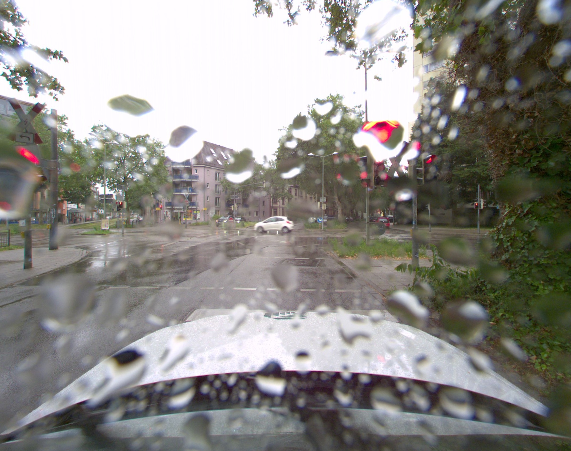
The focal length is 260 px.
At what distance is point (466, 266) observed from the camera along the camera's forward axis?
445 cm

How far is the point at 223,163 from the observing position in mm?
58335

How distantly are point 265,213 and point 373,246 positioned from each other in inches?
2413

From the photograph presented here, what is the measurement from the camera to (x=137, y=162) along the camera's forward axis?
39.6 m

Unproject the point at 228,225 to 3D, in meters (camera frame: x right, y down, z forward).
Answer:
(-6.66, -0.03, 30.04)

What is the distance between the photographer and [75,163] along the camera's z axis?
36.3 meters

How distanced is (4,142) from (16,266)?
373cm

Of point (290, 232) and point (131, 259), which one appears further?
point (290, 232)

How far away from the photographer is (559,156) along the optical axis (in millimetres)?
24559

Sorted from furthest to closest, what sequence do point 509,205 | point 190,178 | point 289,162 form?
point 190,178
point 509,205
point 289,162

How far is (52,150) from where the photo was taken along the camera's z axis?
308 inches

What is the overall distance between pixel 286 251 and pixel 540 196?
92.3 feet

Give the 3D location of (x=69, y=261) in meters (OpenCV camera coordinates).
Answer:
(-7.61, 1.22, 9.02)

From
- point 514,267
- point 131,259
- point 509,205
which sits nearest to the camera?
point 514,267

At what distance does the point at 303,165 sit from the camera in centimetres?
3381

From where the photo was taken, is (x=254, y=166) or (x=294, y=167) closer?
(x=294, y=167)

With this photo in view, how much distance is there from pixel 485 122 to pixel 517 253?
1673 millimetres

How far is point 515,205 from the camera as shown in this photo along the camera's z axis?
3671 cm

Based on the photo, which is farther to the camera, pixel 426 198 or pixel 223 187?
pixel 223 187

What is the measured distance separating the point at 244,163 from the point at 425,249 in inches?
1912

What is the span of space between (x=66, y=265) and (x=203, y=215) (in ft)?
151

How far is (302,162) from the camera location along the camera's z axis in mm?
33357

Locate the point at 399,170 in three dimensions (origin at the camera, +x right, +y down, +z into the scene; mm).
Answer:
(3097, -1480, 7031)
